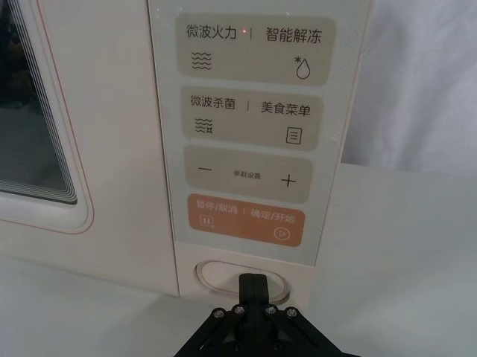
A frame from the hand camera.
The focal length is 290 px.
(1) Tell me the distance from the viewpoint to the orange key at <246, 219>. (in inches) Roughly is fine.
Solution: 6 inches.
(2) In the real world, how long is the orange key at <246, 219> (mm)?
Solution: 59 millimetres.
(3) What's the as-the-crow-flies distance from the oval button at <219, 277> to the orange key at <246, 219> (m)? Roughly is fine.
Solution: 0.05 metres.
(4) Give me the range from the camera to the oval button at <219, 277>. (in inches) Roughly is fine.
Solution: 7 inches.
